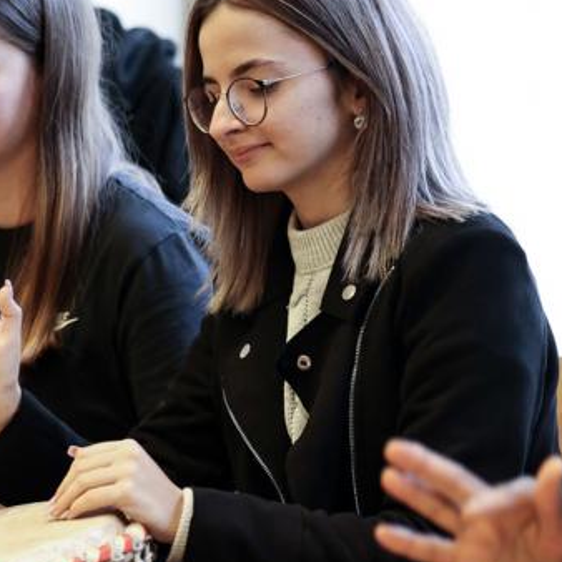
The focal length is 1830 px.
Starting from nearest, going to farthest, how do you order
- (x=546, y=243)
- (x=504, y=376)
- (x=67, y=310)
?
(x=504, y=376) < (x=67, y=310) < (x=546, y=243)

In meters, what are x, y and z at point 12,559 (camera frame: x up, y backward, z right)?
(-0.30, -1.97, -0.29)

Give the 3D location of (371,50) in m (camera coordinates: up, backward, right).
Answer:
(0.29, -2.30, 0.11)

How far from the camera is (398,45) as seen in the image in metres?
2.32

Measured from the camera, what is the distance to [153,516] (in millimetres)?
2077

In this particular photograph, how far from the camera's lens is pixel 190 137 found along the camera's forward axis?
248 centimetres

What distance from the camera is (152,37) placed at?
13.3ft

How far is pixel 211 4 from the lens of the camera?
2382mm

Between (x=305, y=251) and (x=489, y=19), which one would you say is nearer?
(x=305, y=251)

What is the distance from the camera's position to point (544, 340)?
213 centimetres

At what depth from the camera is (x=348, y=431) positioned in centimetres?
217

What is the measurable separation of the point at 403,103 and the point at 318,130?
0.36 ft

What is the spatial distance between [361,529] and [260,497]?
0.20m

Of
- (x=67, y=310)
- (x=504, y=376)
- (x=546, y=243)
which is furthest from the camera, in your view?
(x=546, y=243)

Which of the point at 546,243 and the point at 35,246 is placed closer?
the point at 35,246

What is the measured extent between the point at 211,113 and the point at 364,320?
16.4 inches

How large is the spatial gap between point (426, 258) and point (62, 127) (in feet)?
2.87

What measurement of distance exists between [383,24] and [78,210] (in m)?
0.66

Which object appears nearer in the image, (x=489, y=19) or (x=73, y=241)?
(x=73, y=241)

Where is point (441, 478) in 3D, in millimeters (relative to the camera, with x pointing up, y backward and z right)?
(-170, -1571, 138)

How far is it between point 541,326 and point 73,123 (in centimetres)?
99

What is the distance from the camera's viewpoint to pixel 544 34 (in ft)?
11.6

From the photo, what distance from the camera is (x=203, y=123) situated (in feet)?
8.03
